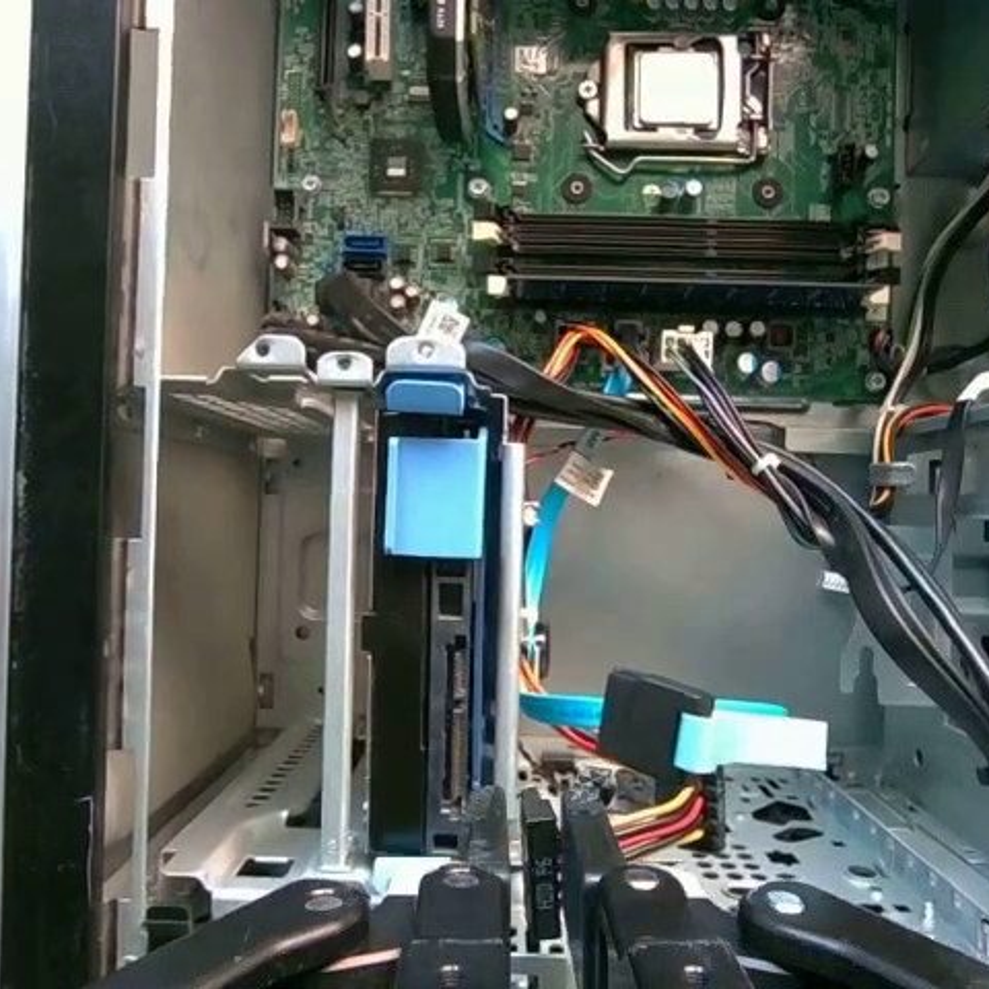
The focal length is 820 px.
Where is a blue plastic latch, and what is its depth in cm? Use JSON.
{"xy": [433, 474], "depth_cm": 17.9}
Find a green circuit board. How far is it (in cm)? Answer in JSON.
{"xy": [831, 46], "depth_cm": 31.8}
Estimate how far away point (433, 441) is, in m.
0.179
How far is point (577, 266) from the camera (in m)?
0.311
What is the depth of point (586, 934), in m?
0.116
